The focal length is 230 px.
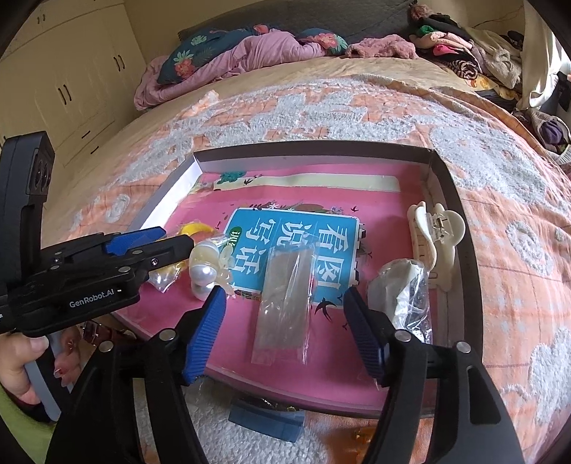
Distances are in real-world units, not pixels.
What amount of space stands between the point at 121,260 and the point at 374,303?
0.488ft

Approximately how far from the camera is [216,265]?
0.148 metres

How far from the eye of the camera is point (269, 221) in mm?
203

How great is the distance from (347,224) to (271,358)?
0.396ft

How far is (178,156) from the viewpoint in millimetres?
362

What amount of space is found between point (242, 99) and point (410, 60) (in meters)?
0.947

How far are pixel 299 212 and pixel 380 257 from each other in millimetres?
83

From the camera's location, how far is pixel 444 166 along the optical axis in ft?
0.535

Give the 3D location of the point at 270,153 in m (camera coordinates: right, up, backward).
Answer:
(-0.018, 0.091, -0.252)

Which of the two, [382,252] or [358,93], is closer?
[382,252]

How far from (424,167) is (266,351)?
0.221 meters

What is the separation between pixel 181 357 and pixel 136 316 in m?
0.145

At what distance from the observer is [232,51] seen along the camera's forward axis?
3.332 ft

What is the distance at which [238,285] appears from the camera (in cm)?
16.8

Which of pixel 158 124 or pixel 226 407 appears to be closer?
pixel 226 407

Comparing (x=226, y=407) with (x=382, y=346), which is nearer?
(x=382, y=346)

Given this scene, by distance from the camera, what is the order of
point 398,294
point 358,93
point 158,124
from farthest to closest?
point 158,124, point 358,93, point 398,294

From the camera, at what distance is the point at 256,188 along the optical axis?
0.245 meters

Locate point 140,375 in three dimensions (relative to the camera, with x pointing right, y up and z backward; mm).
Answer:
(-53, -53, -57)

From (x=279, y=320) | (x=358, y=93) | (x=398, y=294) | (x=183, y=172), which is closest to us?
(x=398, y=294)

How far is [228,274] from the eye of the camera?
153 millimetres

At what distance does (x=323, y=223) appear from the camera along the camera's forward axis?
19.0 centimetres

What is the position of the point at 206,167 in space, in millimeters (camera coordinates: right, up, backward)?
(-109, 90, -289)
